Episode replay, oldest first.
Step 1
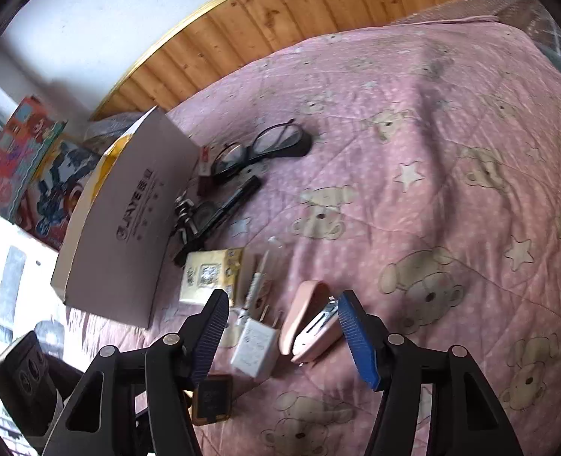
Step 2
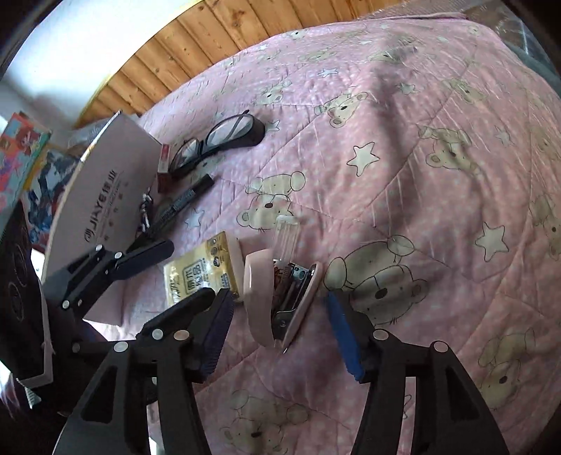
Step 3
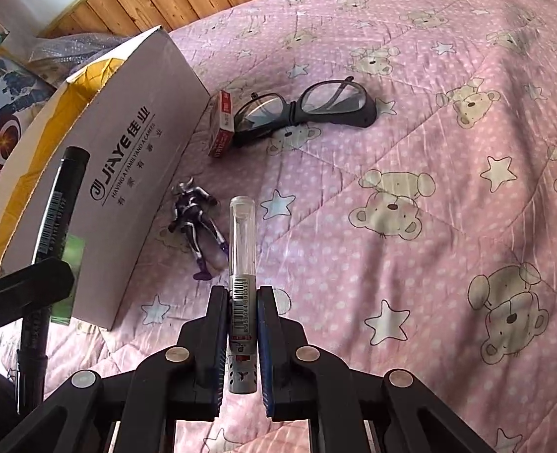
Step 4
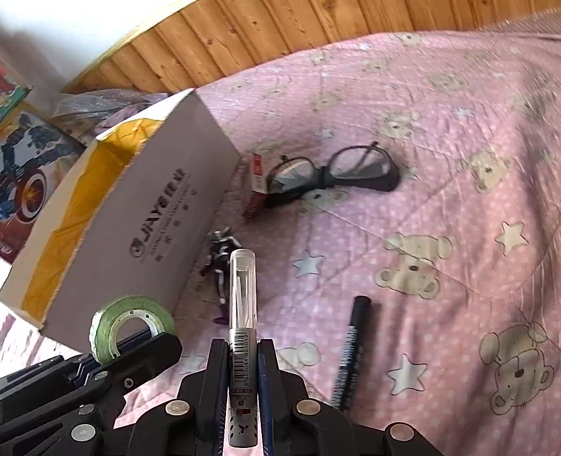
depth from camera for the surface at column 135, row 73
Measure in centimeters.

71.3

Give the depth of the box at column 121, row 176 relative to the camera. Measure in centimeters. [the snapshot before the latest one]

24.3

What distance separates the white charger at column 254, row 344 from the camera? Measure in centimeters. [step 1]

15.7

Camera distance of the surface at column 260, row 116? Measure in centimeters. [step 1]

33.8

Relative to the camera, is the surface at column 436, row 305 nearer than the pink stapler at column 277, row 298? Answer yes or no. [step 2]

yes

